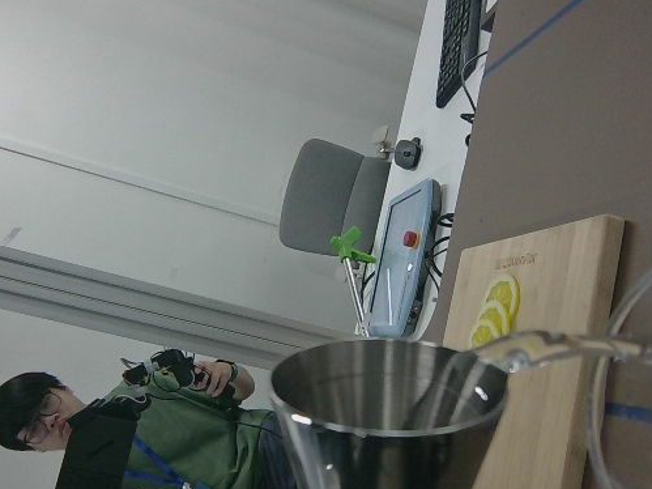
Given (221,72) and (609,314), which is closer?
(609,314)

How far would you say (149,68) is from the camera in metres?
2.645

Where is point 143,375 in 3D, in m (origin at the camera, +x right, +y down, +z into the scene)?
(-0.380, 0.273, 1.259)

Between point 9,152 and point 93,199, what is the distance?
37.0 centimetres

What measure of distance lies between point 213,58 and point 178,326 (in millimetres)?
2282

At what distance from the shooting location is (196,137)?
2644 millimetres

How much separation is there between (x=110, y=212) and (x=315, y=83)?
3.510 feet

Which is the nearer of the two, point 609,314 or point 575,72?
point 609,314

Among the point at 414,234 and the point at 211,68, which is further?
the point at 211,68

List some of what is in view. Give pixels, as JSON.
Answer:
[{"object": "jigger", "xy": [386, 462]}]

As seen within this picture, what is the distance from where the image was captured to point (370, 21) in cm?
258.3

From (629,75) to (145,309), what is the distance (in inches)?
19.76

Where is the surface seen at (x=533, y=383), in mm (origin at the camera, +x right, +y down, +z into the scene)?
(164, 110, 474)

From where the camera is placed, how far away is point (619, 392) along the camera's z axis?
40.4cm

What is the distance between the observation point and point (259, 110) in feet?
8.942

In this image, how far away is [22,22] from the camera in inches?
101.02

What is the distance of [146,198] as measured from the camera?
2559 millimetres

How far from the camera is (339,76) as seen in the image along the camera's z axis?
2824 millimetres
